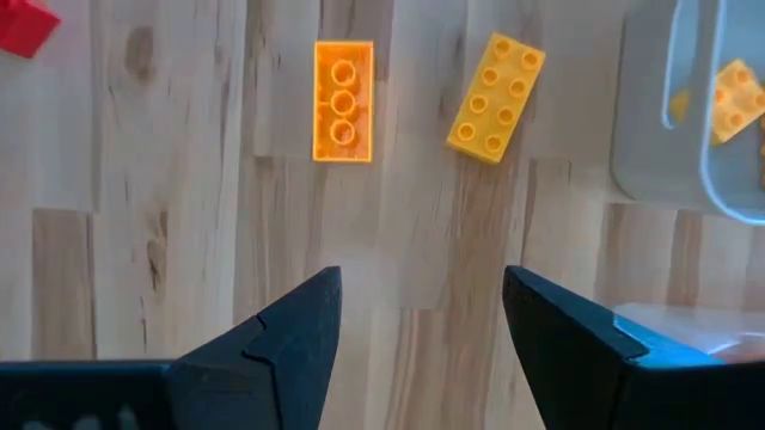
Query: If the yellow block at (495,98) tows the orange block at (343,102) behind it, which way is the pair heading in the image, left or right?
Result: Right.
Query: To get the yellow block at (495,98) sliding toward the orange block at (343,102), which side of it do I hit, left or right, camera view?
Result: Right.
